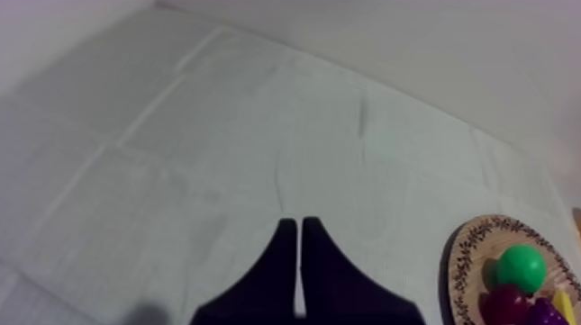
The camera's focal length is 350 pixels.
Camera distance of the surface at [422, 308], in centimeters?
31.2cm from the camera.

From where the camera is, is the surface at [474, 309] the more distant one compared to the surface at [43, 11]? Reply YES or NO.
NO

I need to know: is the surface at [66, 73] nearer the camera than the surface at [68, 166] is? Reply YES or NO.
NO

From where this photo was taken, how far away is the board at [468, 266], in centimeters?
About 36.1cm from the camera.

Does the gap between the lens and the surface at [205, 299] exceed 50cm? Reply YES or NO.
NO

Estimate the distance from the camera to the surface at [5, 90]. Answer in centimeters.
Somewhere near 37.5cm.

